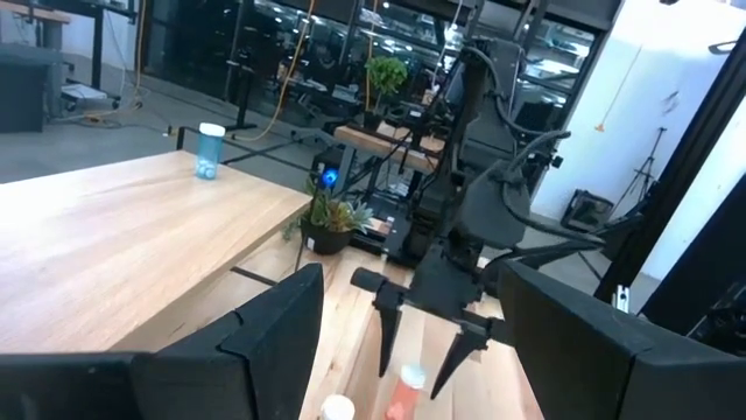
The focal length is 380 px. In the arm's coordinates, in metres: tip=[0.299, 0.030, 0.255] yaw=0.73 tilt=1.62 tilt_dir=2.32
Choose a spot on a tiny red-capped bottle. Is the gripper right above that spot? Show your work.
Tiny red-capped bottle: at (409, 391)
Going straight down, the gripper lands: below the image
Offset right in the image: about 0.090 m
Offset up in the image: about 0.208 m
Image right, in the arm's axes = (cos(yaw), sin(yaw)) = (cos(0.73), sin(0.73)) = (0.745, 0.667)
Image up, in the arm's axes = (-sin(yaw), cos(yaw)) = (-0.667, 0.745)
Move = offset right * image right + offset up * image up = 0.090 * (0.745, 0.667) + 0.208 * (-0.667, 0.745) = (-0.072, 0.215) m
Target = tip + move = (0.299, 0.030) + (-0.072, 0.215) = (0.227, 0.245) m
Distance to move = sqrt((-0.072)^2 + 0.215^2) = 0.227 m
Lined up (within 0.02 m)? 0.227 >= 0.02, so no
